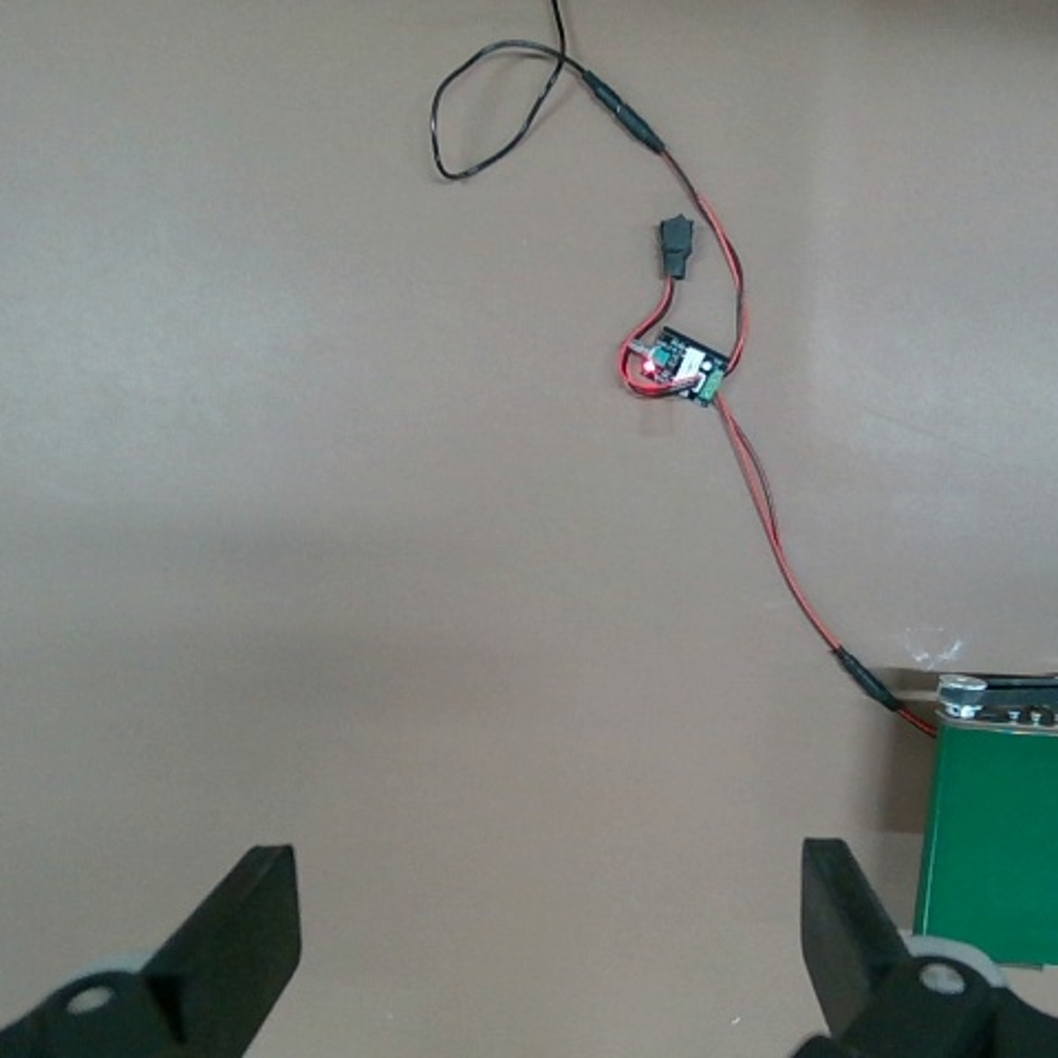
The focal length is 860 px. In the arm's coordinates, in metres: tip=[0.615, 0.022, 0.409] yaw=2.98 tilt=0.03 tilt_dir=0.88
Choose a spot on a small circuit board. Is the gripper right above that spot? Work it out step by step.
Small circuit board: pixel (686, 364)
Spot straight below the gripper: (604, 558)
Error right in the picture ≈ 0.056 m
Error up in the picture ≈ 0.127 m
Picture right, in the arm's axes = (cos(yaw), sin(yaw)) = (cos(2.98), sin(2.98)) = (-0.987, 0.161)
Picture up, in the arm's axes = (-sin(yaw), cos(yaw)) = (-0.161, -0.987)
Move = error right × picture right + error up × picture up = 0.056 × (-0.987, 0.161) + 0.127 × (-0.161, -0.987) = (-0.076, -0.116) m
Target = tip + move = (0.615, 0.022) + (-0.076, -0.116) = (0.539, -0.094) m
Distance to move = √((-0.076)² + (-0.116)²) = 0.139 m
Lined up (within 0.02 m)? 0.139 ≥ 0.02, so no
